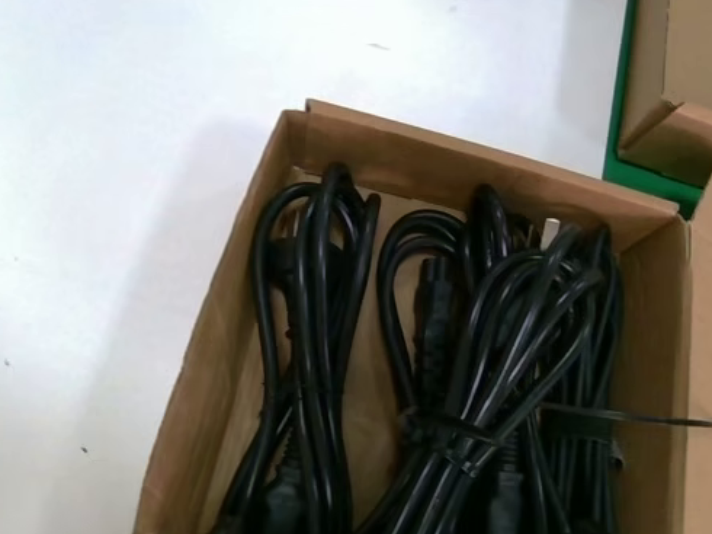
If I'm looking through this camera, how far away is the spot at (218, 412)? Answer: 24.1 cm
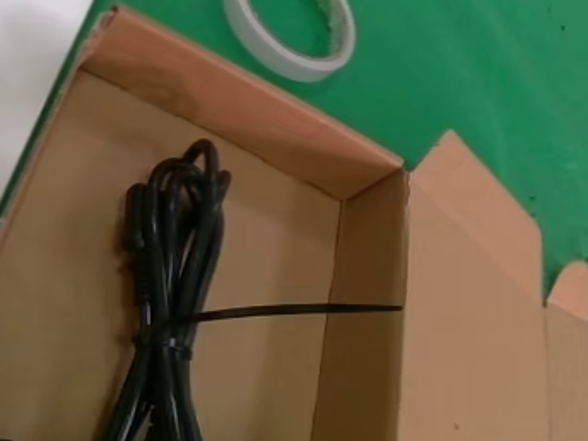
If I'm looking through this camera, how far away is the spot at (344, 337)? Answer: 35.0 cm
